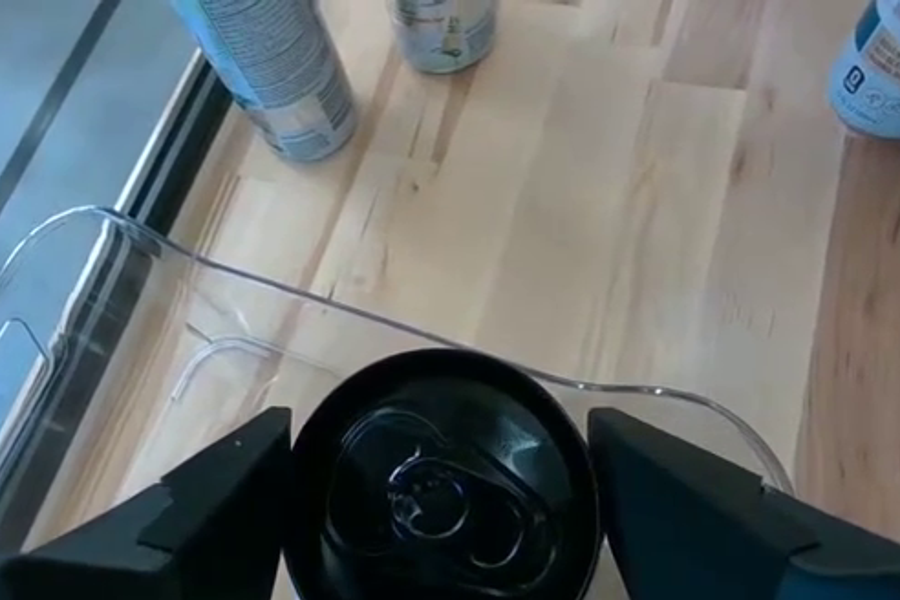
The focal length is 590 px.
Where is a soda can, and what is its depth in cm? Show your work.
Pixel: (443, 28)
Edge pixels: (397, 36), (492, 36)
Apparent span = 492 - 397 = 95 px
Physical span: about 5.0 cm
Depth = focal length * physical span / apparent span = 590 * 5.0 / 95 = 31.1 cm
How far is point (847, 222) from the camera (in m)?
0.252
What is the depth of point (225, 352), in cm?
29.8
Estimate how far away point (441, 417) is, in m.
0.100
